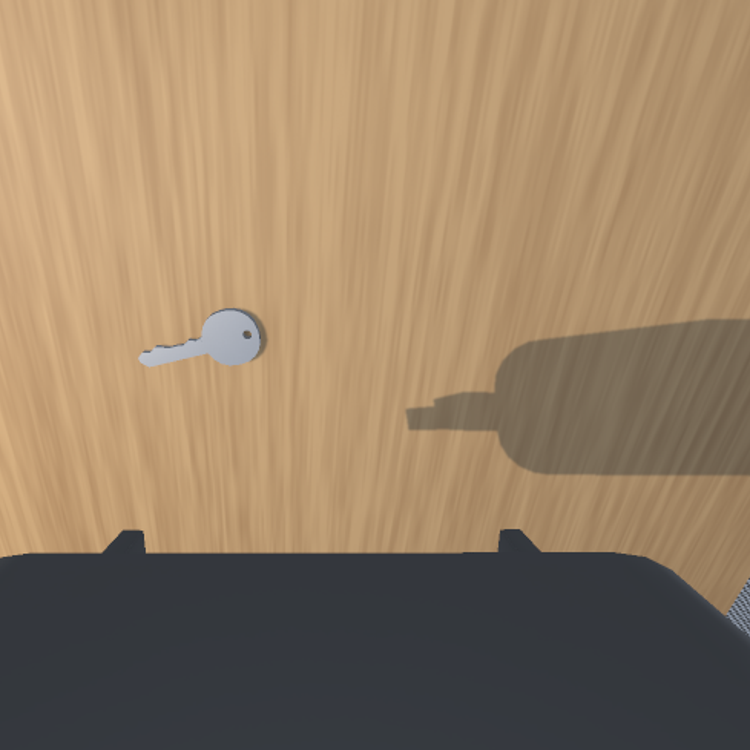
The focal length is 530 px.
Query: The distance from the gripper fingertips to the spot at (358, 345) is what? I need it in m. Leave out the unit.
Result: 0.110
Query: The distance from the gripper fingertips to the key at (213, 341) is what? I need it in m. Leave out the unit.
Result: 0.117
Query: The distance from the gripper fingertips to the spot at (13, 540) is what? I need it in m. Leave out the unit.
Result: 0.228
